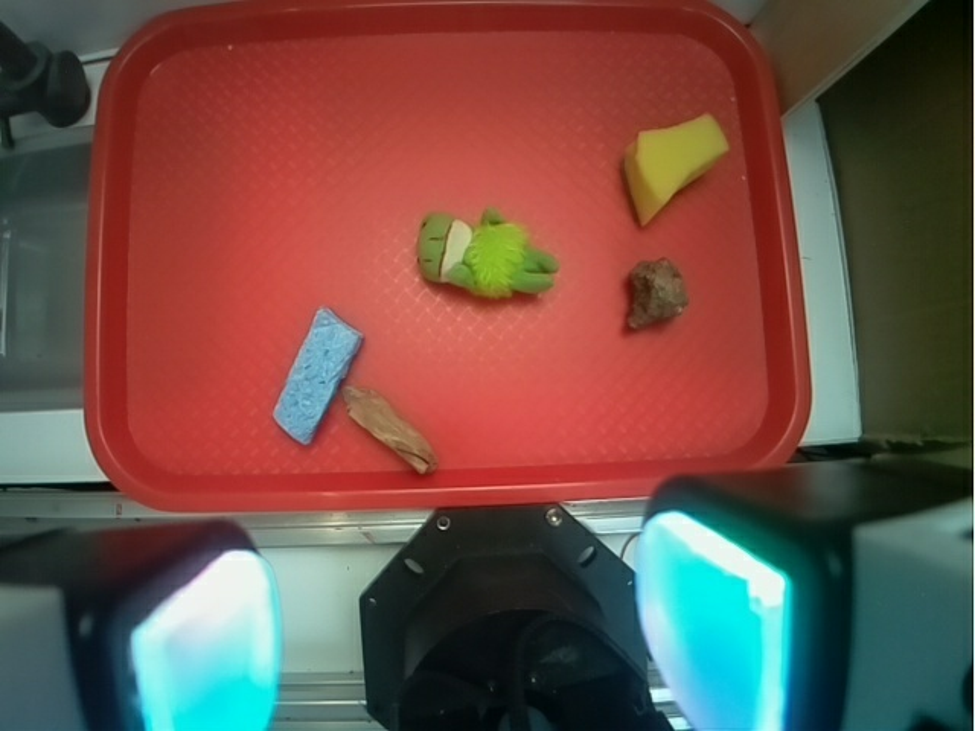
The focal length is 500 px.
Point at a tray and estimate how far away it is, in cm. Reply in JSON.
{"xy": [137, 303], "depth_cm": 27.6}
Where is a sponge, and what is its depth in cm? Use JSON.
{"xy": [674, 165], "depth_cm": 26.7}
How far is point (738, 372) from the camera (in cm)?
28.4
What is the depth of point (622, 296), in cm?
28.4
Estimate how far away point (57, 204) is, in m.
0.28
